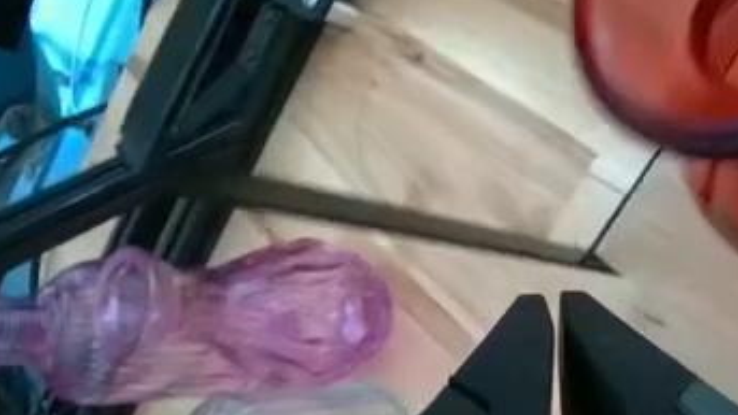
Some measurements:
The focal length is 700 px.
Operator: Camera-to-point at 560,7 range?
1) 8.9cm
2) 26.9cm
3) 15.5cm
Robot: 2
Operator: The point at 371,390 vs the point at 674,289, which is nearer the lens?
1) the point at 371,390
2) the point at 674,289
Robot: 2
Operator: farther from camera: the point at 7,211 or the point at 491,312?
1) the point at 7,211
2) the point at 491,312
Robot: 1
